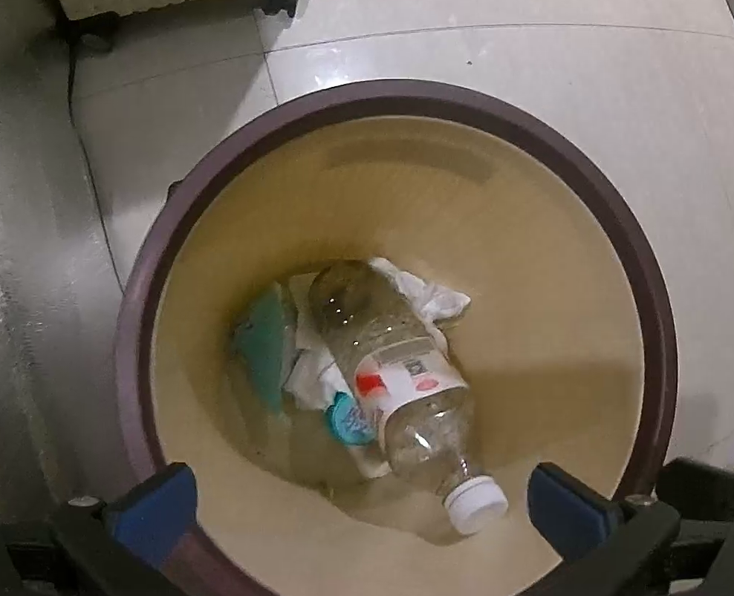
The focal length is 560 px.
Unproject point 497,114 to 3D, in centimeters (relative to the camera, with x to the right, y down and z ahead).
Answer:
(5.8, -8.3, 23.4)

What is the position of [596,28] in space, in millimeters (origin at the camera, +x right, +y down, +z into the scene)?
(428, -514, 890)

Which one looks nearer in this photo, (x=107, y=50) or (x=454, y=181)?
(x=454, y=181)

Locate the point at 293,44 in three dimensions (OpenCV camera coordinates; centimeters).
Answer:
(-10.8, -37.9, 76.1)

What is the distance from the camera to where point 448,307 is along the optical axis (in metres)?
0.412

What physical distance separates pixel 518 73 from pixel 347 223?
2.097ft

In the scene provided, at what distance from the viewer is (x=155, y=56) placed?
0.717m

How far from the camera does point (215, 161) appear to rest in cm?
20.9

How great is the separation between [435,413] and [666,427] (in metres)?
0.139

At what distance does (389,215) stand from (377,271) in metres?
0.093

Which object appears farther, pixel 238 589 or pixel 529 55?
pixel 529 55

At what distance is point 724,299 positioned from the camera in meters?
0.883

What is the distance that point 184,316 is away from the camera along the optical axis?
0.244 metres

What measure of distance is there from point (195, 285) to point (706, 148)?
1.044 m

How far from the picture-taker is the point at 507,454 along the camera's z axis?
1.090ft

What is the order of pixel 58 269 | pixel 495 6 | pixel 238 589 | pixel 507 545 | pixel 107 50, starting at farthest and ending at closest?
pixel 495 6 > pixel 107 50 > pixel 58 269 > pixel 507 545 > pixel 238 589

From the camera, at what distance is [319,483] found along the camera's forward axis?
0.374 metres

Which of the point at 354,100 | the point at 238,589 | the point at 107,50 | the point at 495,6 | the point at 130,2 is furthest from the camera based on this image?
the point at 495,6

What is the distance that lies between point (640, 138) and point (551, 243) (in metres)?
0.753

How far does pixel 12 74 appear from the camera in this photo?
0.409m

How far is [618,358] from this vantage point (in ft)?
0.866

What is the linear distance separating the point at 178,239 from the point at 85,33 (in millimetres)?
668

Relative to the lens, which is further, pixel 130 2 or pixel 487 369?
pixel 130 2
